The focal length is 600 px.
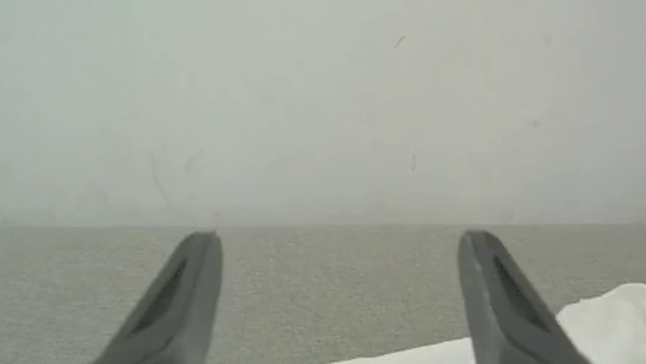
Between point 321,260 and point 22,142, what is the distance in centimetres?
34.8

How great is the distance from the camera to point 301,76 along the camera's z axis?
0.576 metres

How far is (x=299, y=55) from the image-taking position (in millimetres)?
565

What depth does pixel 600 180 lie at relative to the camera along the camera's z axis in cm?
66.1

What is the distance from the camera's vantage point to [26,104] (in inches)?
22.63

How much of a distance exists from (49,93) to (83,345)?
0.304 metres

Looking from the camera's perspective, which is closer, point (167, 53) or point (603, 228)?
point (603, 228)

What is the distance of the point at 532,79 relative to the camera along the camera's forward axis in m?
0.592

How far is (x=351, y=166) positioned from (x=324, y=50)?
129 mm

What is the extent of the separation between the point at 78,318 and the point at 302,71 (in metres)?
0.303

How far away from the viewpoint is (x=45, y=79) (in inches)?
22.17

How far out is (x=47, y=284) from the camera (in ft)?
1.325

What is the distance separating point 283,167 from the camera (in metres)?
0.627

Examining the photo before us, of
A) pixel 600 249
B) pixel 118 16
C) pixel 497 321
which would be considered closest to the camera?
pixel 497 321

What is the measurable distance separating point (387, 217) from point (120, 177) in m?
0.281

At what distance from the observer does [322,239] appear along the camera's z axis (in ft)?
1.467

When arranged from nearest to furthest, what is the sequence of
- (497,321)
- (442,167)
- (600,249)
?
(497,321), (600,249), (442,167)

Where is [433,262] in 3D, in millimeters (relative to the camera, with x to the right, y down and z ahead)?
(77, 56, 417)

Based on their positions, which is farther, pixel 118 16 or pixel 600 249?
pixel 118 16

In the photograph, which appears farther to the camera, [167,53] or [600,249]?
[167,53]

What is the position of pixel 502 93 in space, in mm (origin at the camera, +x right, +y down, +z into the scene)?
(182, -89, 599)

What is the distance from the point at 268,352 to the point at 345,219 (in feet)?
1.072

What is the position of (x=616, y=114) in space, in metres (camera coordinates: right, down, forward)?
(0.312, -0.071, 0.619)
